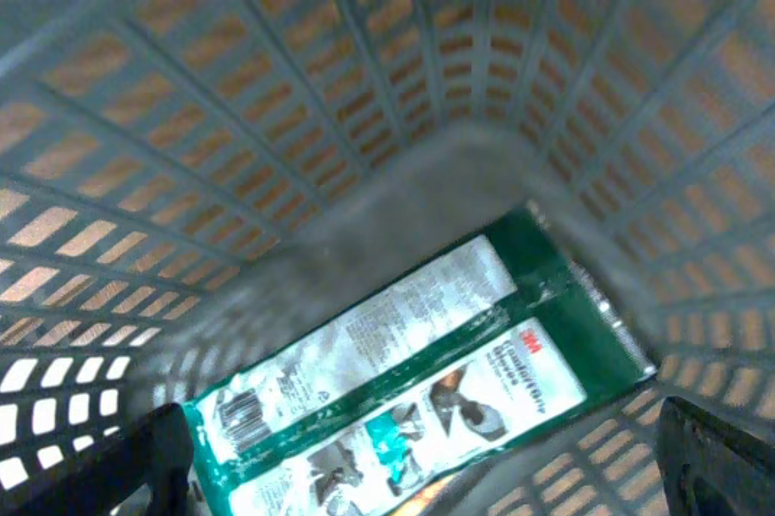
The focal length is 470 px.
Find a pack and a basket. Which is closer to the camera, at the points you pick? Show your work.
Pack: pixel (395, 367), depth: about 33.1 cm
Basket: pixel (395, 100), depth: about 27.9 cm
Depths: 27.9 < 33.1
Closer to the camera: basket
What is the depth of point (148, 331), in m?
0.331
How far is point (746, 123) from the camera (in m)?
0.167
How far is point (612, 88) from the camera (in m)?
0.221
